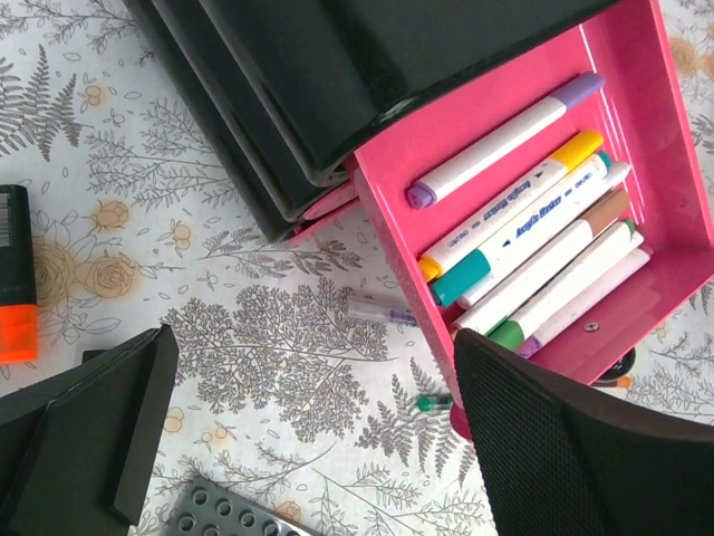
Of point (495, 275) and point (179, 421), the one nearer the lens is point (495, 275).
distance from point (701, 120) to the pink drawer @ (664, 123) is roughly 27.1 cm
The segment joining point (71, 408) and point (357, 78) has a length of 12.6 cm.
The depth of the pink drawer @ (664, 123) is 25.2 cm.
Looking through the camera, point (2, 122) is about 28.0 cm away.
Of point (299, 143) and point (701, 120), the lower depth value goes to point (299, 143).
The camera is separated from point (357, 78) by 15.8 cm.
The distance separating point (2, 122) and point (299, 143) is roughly 23.3 cm.
